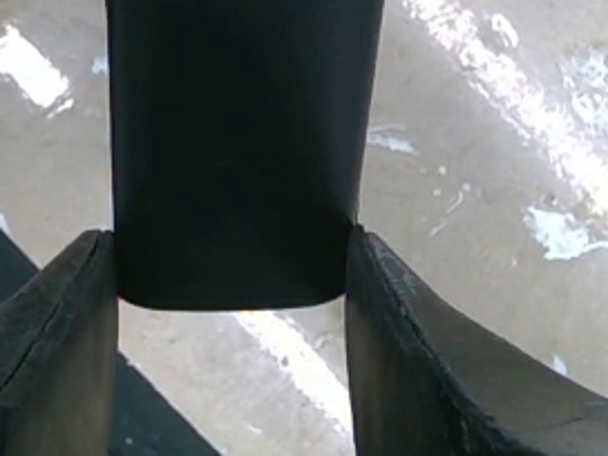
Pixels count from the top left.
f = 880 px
Where along the depth axis is the spot at 571,191, counting from the camera? Answer in a sentence.
In camera coordinates, the spot at 571,191 has a depth of 30.4cm.

In the actual world, the spot at 273,1 is how far from the spot at 571,191? Answer in a sentence.
The direct distance between the spot at 273,1 and the spot at 571,191 works out to 21.1cm.

How far off is the spot at 602,144 from whoever took this picture? Answer in a sentence.
In camera coordinates, the spot at 602,144 has a depth of 30.1cm.

Tell me how far into the scene the spot at 273,1 sits, measured from the camera. Answer in a sentence.
The distance between the lens and the spot at 273,1 is 11.6cm.

Depth check: is the spot at 463,347 in front of the spot at 21,193 from the camera's point of view? Write 1 for yes and 0 for no.
1

Which is farther from the spot the photo was taken from, the spot at 441,423 or the spot at 546,338? Answer in a sentence.
Comparing the spot at 441,423 with the spot at 546,338, the object at greater depth is the spot at 546,338.

